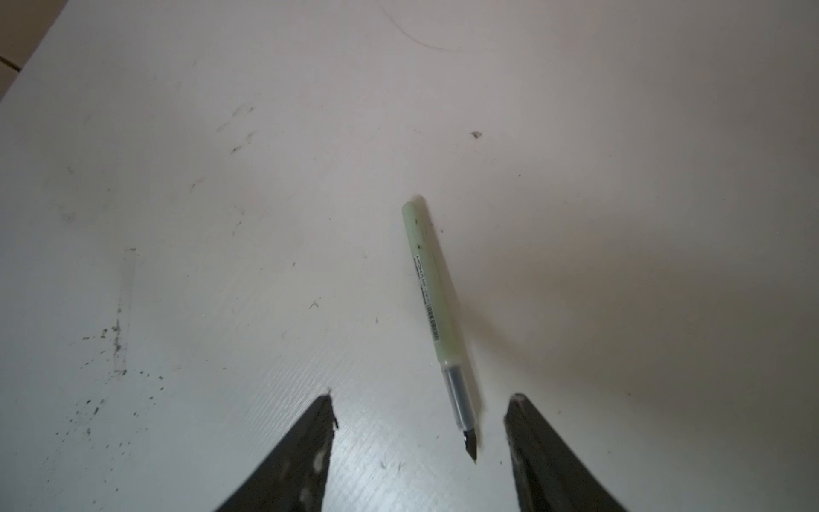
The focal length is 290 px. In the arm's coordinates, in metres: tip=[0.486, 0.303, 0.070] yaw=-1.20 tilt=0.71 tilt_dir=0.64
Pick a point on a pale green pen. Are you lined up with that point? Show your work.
Pale green pen: at (448, 347)
Where the gripper would land if lowered vertically: (441, 379)
Error right in the picture ≈ 0.004 m
Error up in the picture ≈ 0.016 m
Picture right, in the arm's axes = (cos(yaw), sin(yaw)) = (cos(-1.20), sin(-1.20)) = (0.362, -0.932)
Picture up, in the arm's axes = (-sin(yaw), cos(yaw)) = (0.932, 0.362)
Move = error right · picture right + error up · picture up = 0.004 · (0.362, -0.932) + 0.016 · (0.932, 0.362) = (0.016, 0.002) m
Target = tip + move = (0.486, 0.303) + (0.016, 0.002) = (0.502, 0.305) m
Distance to move = √(0.016² + 0.002²) = 0.016 m
Lined up (within 0.02 m)? 0.016 < 0.02, so yes
